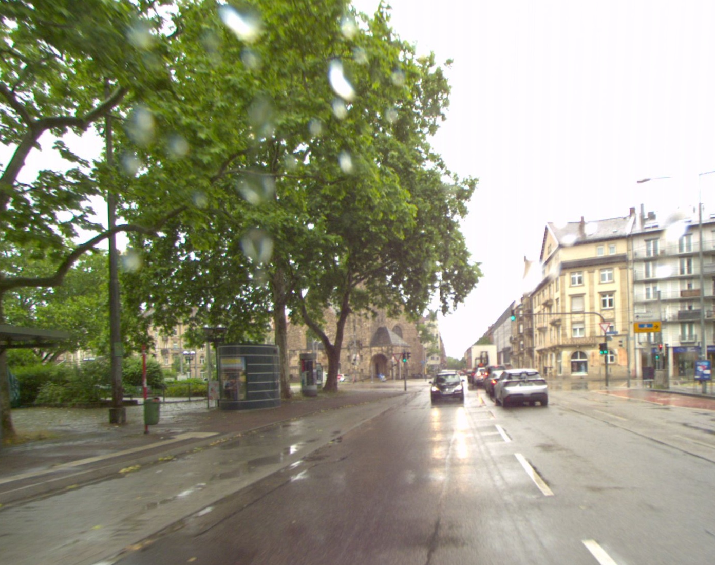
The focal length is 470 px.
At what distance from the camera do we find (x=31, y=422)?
18.7 m

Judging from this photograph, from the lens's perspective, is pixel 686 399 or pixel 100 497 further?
pixel 686 399

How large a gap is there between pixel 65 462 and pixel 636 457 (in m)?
11.1

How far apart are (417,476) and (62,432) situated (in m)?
12.8

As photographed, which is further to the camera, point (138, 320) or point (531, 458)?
point (138, 320)

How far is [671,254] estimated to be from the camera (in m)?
55.3

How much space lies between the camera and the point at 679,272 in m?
54.4

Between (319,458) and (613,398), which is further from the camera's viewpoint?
(613,398)

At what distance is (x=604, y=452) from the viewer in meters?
7.97

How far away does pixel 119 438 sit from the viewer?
13.2 metres

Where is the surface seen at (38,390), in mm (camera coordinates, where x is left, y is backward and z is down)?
(16502, -27049, 5938)

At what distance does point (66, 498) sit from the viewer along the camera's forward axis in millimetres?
7599

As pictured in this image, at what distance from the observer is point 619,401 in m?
19.5

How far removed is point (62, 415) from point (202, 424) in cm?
886

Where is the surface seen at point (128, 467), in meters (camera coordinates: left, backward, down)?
(4.38, -9.38, 3.62)

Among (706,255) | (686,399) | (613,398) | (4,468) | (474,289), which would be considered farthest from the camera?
(706,255)

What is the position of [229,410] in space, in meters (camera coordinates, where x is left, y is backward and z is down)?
(4.92, -18.94, 5.09)

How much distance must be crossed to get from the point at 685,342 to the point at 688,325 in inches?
82.1

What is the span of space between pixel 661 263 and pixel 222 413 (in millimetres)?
57862

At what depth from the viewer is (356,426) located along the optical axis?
15474 millimetres

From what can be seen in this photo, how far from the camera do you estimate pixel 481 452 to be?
8.92 metres

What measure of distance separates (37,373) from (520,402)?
2478cm

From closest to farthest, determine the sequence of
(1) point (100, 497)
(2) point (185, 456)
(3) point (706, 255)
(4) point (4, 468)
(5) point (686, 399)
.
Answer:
(1) point (100, 497) < (4) point (4, 468) < (2) point (185, 456) < (5) point (686, 399) < (3) point (706, 255)
